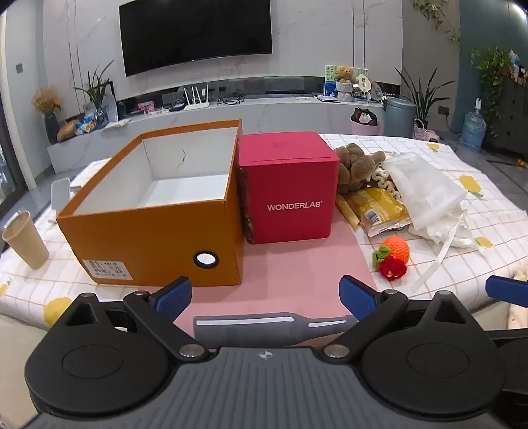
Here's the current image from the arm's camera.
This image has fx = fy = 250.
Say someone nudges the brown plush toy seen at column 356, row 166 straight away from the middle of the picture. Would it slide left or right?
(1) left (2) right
(2)

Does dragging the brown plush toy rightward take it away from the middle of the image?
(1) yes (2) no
(1)

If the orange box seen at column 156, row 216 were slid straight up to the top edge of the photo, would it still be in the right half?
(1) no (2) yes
(1)

